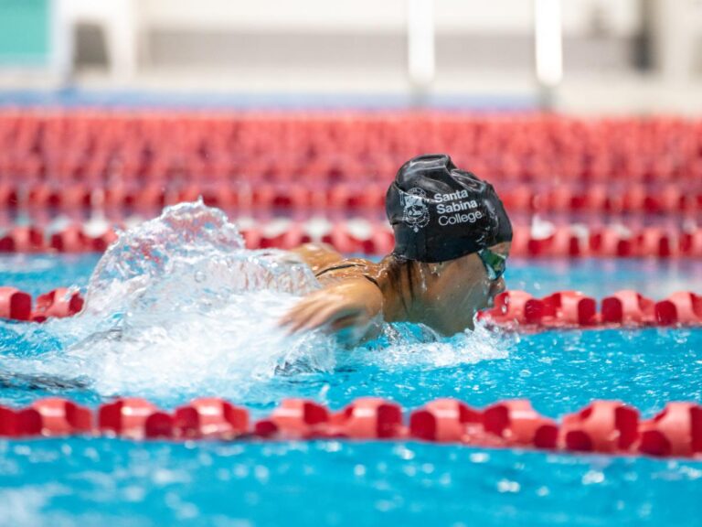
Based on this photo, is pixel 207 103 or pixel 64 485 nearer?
pixel 64 485

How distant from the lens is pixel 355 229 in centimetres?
1234

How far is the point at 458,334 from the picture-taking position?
687 centimetres

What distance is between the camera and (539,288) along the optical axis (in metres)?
9.50

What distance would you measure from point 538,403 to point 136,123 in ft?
38.1

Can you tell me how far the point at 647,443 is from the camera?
16.6 ft

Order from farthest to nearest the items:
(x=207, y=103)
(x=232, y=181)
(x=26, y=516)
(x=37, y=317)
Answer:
1. (x=207, y=103)
2. (x=232, y=181)
3. (x=37, y=317)
4. (x=26, y=516)

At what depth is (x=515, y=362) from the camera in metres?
6.79

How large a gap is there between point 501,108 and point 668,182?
742 centimetres

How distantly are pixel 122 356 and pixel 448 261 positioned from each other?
0.97 metres

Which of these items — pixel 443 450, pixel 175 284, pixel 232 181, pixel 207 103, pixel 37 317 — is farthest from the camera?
pixel 207 103

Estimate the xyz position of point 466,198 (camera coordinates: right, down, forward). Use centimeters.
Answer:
(33, -18, 613)

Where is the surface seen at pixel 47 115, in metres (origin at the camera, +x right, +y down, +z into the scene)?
(-2.52, -1.23, 17.86)

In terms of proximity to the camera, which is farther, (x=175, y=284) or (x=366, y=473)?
(x=175, y=284)

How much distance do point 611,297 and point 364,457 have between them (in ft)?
11.4

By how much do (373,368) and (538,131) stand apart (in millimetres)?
11047

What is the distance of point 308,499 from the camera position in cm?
437

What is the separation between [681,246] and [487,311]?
3.18 m

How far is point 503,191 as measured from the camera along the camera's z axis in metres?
14.0

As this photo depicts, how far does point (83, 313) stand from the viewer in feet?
23.1

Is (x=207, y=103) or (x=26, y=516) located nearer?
(x=26, y=516)

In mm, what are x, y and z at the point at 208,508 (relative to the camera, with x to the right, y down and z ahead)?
(-279, 479, 4215)

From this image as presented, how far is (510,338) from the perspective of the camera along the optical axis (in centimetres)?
743
